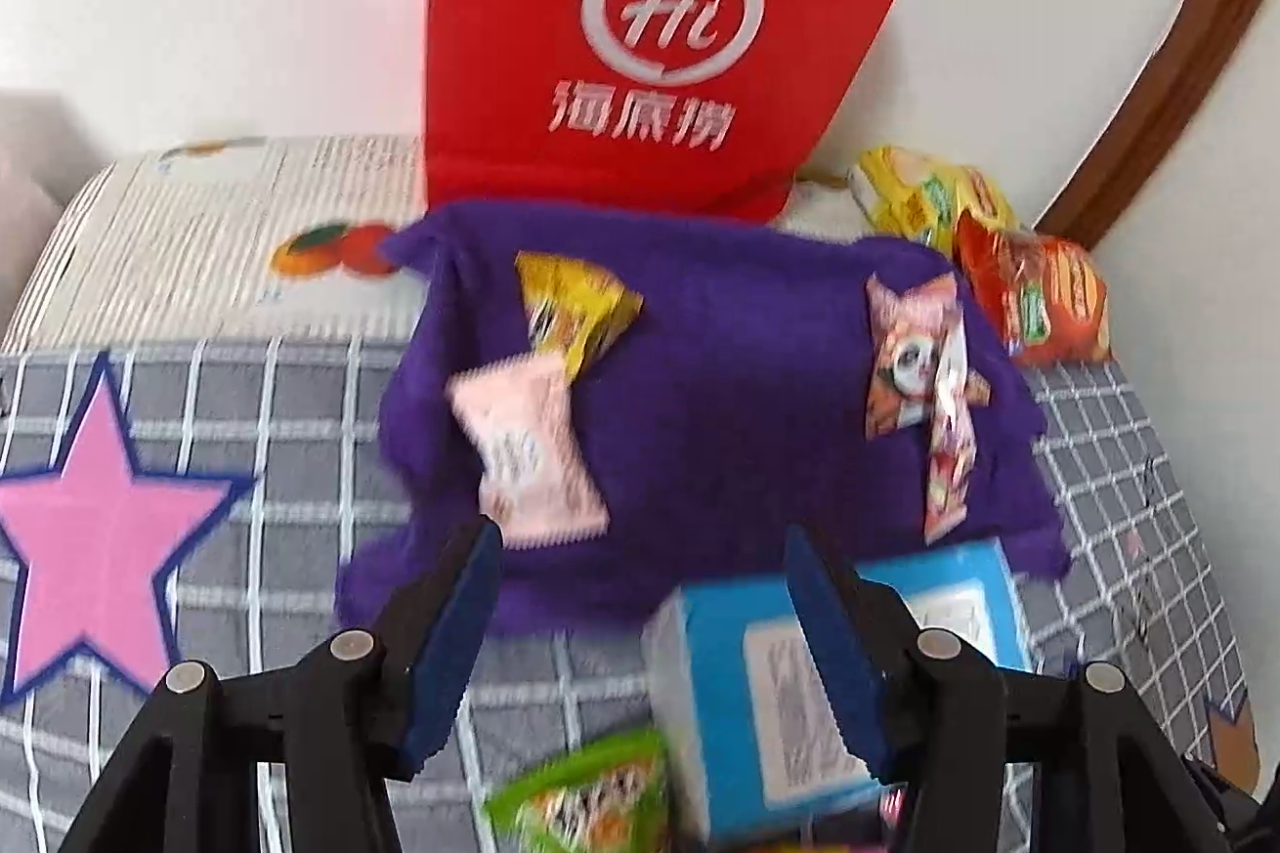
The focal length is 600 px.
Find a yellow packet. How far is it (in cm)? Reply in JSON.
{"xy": [581, 310], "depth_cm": 25.4}
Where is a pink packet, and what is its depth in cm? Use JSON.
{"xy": [510, 406], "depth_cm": 24.5}
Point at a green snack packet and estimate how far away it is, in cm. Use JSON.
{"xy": [592, 817], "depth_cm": 15.8}
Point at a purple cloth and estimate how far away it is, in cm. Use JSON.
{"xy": [716, 425], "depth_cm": 29.7}
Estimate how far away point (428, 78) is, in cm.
25.2
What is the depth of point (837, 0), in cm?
24.2
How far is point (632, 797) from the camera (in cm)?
16.4
